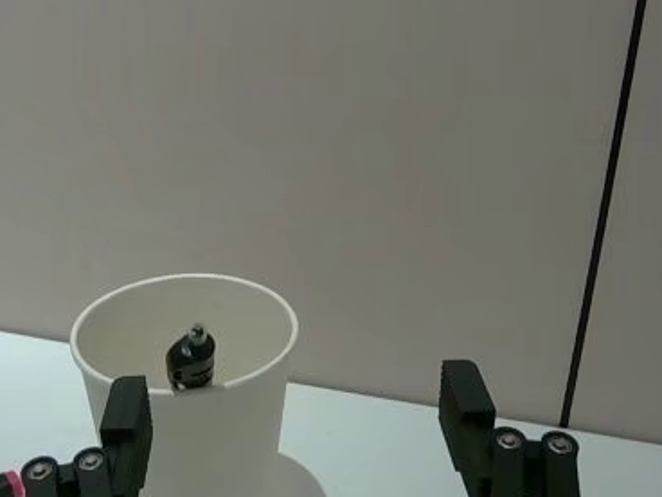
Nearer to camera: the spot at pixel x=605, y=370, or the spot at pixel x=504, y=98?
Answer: That would be the spot at pixel x=504, y=98.
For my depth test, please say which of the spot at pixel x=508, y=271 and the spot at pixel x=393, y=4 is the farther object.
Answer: The spot at pixel x=508, y=271 is farther.
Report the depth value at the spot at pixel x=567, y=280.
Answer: About 39.3 cm from the camera.
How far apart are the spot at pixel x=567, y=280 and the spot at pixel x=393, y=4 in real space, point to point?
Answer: ~17.4 cm
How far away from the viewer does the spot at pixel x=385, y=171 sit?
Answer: I'd say 38.4 cm.
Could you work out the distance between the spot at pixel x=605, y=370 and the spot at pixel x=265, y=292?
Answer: ~21.4 cm
